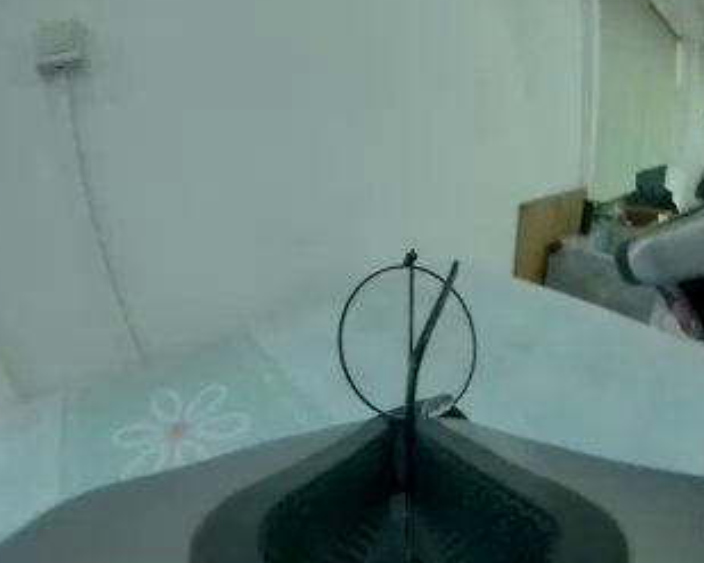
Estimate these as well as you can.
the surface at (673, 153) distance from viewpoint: 309.3 centimetres
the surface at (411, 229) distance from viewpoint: 99.3 centimetres
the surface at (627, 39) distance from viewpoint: 172.5 centimetres
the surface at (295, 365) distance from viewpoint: 44.8 centimetres
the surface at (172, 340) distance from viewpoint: 73.6 centimetres
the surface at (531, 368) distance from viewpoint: 38.2 centimetres
